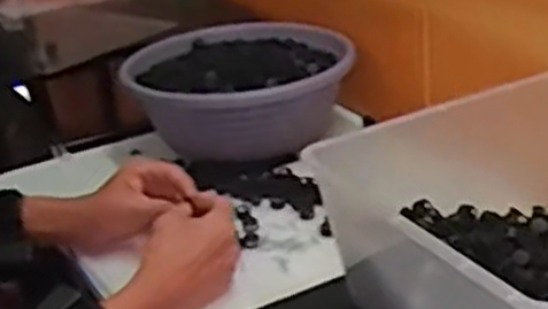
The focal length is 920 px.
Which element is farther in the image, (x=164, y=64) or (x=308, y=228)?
(x=164, y=64)

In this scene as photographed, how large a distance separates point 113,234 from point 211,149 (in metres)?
0.207

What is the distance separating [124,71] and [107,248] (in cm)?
26.7

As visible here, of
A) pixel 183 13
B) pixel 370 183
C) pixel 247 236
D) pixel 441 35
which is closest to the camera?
pixel 370 183

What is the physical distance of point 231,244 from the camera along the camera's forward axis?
2.684 feet

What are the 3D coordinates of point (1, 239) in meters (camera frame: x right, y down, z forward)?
(-0.279, 0.087, 0.942)

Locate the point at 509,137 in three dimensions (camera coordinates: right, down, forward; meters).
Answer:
(0.213, -0.016, 0.825)

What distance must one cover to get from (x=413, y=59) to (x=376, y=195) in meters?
0.338

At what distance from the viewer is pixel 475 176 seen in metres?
0.827

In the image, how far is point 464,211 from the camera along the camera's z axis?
0.827 meters

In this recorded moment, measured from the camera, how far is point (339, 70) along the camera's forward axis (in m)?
1.102

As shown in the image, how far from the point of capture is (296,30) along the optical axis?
47.51 inches

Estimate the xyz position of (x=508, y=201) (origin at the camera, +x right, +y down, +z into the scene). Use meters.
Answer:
(0.219, 0.044, 0.850)

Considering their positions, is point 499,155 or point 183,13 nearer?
point 499,155

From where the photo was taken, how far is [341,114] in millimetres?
1149

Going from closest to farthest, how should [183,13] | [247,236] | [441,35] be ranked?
[247,236]
[441,35]
[183,13]

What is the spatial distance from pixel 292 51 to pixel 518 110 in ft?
1.454

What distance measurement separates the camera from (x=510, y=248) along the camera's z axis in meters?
0.776

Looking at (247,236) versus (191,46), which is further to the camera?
(191,46)

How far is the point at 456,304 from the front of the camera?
693 millimetres

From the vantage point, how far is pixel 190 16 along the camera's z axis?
1.461 metres

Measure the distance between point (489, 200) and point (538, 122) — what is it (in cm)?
8.3

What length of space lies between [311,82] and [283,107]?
0.052 m
